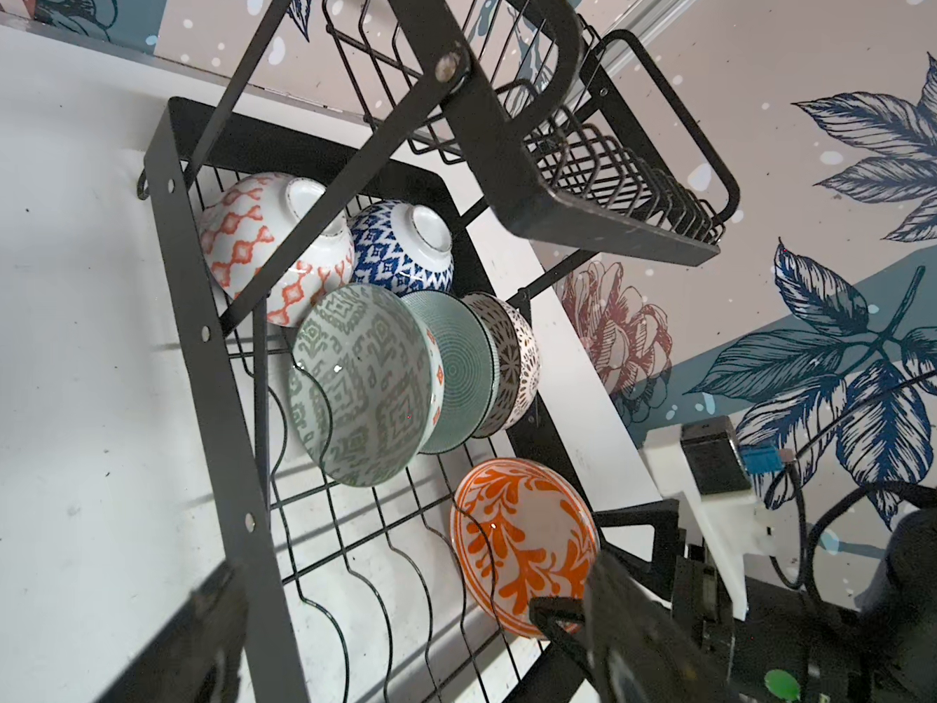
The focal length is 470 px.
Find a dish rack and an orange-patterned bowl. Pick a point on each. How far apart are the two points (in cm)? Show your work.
Dish rack: at (409, 664), depth ≈ 30.6 cm
Orange-patterned bowl: at (521, 521), depth ≈ 35.6 cm
Offset across the image ≈ 10.7 cm
Depth offset = 35.6 - 30.6 = 5.0 cm
Total distance = √(offset across the image² + depth offset²) = √(10.7² + 5.0²) = 11.8 cm
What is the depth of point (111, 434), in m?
0.258
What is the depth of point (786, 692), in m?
0.239
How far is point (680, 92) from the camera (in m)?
0.662
